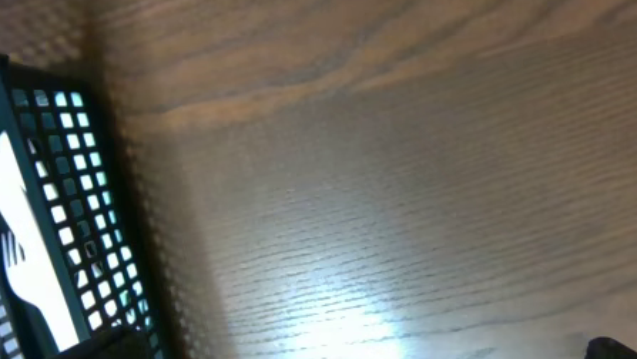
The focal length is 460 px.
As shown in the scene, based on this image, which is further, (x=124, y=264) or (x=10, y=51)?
(x=10, y=51)

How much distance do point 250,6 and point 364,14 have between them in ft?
0.227

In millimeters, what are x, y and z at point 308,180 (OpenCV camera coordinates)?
(-5, 1, 295)

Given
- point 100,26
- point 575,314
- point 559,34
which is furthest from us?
point 100,26

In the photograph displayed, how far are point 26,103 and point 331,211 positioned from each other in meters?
0.173

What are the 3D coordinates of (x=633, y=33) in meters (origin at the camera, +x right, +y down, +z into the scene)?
(0.174, -0.081, 0.242)

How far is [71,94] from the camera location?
0.954 ft

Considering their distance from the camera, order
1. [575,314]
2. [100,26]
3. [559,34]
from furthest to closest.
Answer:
[100,26], [575,314], [559,34]

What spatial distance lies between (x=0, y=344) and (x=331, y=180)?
251 millimetres

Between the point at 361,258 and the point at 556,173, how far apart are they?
0.427 feet

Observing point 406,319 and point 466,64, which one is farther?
point 406,319

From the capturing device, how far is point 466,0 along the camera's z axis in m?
0.258

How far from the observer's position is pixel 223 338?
0.328 m

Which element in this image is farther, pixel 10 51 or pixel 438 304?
pixel 10 51

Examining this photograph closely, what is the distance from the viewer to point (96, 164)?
0.297 meters

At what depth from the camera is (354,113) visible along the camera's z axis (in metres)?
0.282

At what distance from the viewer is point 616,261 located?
262 millimetres

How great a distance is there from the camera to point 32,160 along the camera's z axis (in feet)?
0.790

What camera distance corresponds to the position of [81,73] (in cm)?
31.6

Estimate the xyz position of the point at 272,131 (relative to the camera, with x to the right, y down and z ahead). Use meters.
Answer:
(-0.028, -0.030, 0.295)

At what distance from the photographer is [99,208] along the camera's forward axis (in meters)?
0.289

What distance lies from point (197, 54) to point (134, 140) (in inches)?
2.81

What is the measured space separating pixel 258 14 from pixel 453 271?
0.650ft
